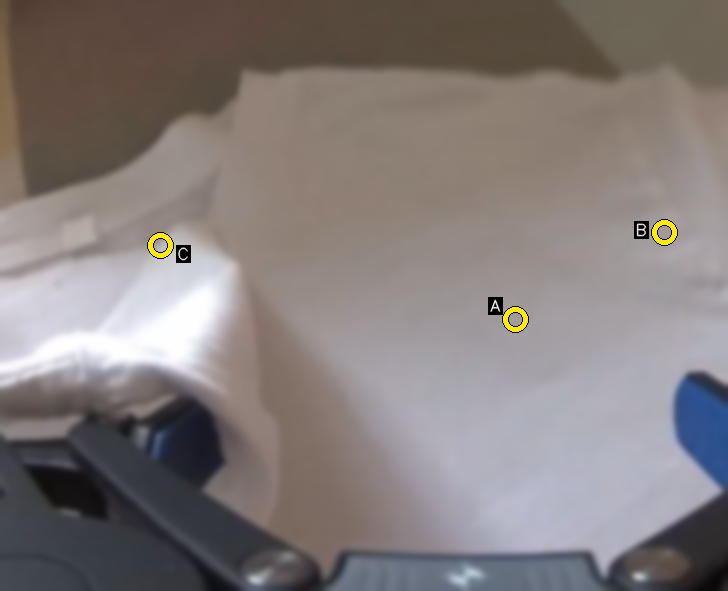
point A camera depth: 0.20 m
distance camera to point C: 0.22 m
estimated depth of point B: 0.21 m
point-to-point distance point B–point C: 0.17 m
